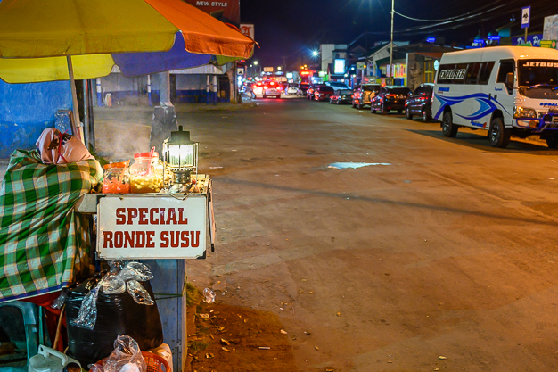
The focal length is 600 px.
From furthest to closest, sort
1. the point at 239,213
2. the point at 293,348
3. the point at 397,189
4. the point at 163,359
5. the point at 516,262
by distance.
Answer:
the point at 397,189 → the point at 239,213 → the point at 516,262 → the point at 293,348 → the point at 163,359

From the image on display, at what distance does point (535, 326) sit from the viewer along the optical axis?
5377 mm

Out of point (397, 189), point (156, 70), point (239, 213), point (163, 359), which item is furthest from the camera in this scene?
point (397, 189)

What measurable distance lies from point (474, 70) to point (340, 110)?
18765 mm

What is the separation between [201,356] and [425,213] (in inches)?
224

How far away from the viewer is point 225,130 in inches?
944

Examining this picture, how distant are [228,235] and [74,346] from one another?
4.59 metres

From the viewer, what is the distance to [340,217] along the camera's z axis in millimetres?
9261

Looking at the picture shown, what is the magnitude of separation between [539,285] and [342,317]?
230 cm

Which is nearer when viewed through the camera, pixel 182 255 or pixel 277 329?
pixel 182 255

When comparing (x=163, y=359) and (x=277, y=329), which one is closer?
(x=163, y=359)

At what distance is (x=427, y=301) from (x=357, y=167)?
822 centimetres

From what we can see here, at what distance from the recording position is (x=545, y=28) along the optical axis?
32.8 meters

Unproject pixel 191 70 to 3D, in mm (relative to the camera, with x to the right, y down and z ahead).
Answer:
(-6125, -7996, 41928)

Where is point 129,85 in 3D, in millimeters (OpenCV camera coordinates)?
(-12171, -8204, 48763)

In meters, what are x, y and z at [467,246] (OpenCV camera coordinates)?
(2.37, 0.77, 7.74)

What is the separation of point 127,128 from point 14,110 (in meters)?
10.4

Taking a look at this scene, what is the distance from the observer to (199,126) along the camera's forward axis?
26781mm

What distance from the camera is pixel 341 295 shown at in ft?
19.9

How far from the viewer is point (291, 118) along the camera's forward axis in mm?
30547

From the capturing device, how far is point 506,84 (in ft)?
58.2

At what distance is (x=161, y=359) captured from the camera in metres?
3.71

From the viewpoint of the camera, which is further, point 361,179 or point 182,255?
point 361,179
